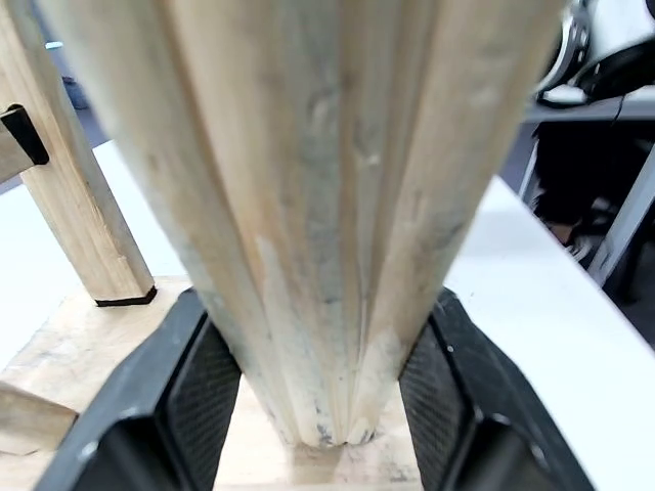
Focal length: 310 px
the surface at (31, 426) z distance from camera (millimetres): 132
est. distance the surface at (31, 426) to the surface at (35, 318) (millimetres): 127
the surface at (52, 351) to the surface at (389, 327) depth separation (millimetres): 134
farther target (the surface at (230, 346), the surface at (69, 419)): surface at (69, 419)
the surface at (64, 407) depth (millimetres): 153
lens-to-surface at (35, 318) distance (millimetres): 223
